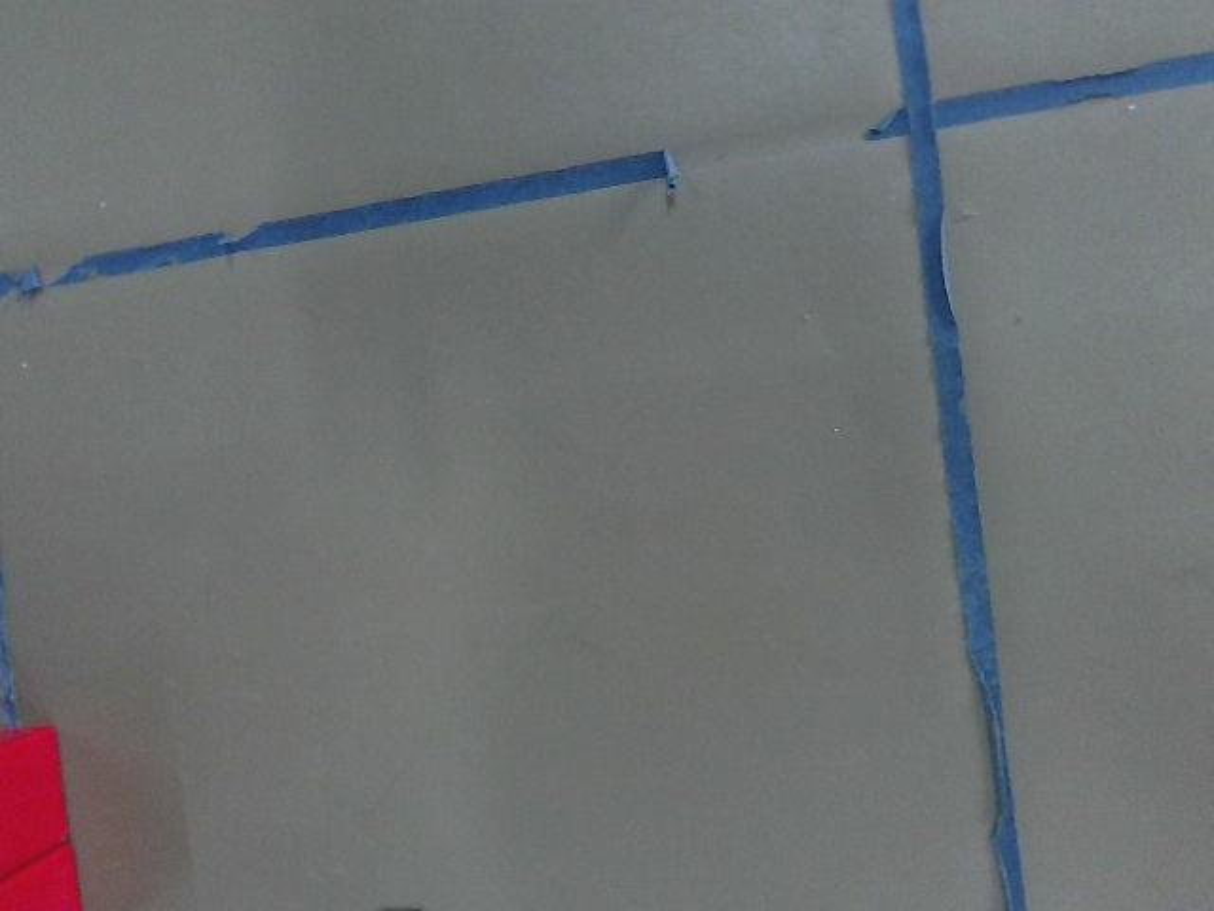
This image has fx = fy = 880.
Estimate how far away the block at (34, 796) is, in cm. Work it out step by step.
Actual size ≈ 5.3 cm
Edges: (34, 727), (34, 860)
Size in pixels = 860 − 727 = 133 px
Depth = focal length × actual size ÷ size in pixels = 880 × 5.3 ÷ 133 = 35.1 cm
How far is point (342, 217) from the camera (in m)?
0.351
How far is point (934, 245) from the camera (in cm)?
31.4
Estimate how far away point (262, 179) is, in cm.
35.7
